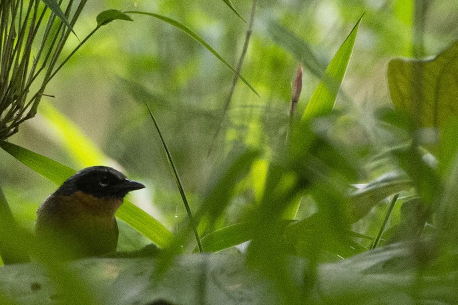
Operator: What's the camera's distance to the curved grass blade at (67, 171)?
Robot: From where the picture was taken, the curved grass blade at (67, 171) is about 67.1 centimetres away.
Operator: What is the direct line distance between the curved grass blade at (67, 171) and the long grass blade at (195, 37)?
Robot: Measured point to point, the curved grass blade at (67, 171) and the long grass blade at (195, 37) are 12.6 centimetres apart.
